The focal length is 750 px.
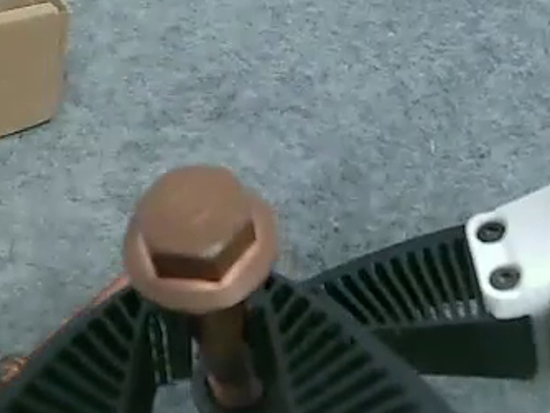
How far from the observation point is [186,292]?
9.9 cm

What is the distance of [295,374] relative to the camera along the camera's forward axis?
97mm

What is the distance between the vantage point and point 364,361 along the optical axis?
0.10 metres

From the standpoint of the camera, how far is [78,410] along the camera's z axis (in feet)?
0.30

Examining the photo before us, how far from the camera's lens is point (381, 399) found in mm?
90
